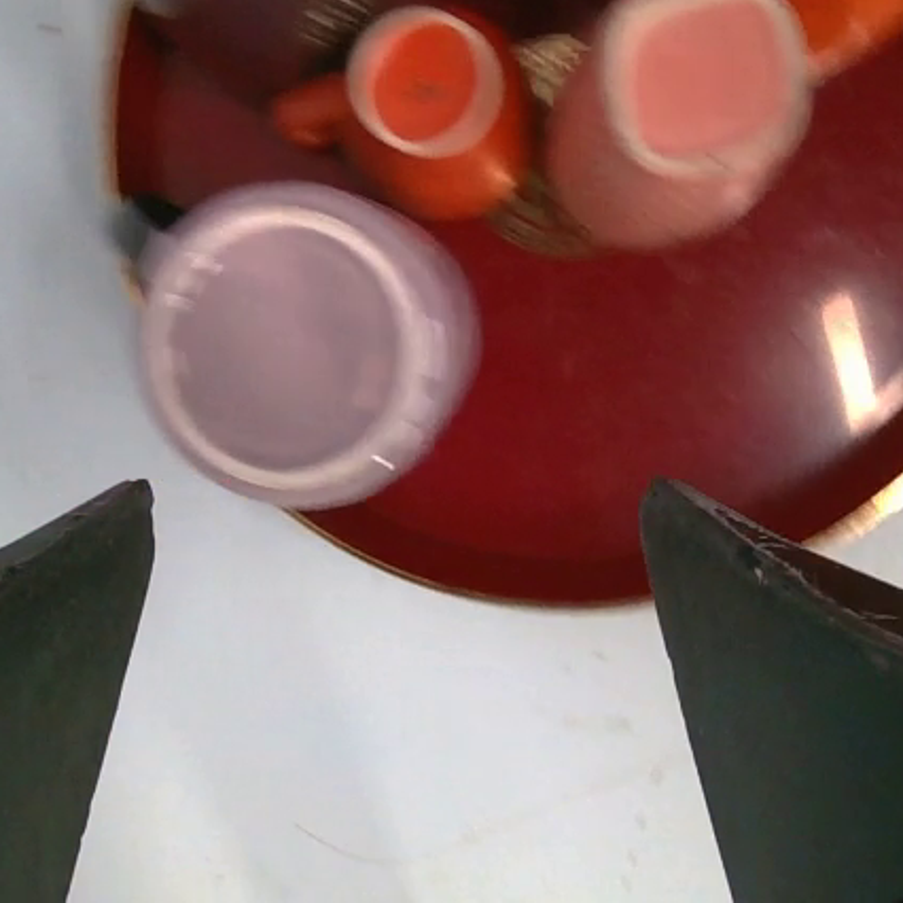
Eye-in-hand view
In a per-half count of items, which half's total, right or left, does the red tray near (804, 363) add to? Answer: Right
If the image were rotated a full 360 degrees, which side would the red tray near (804, 363) be on, left or right? Answer: Right
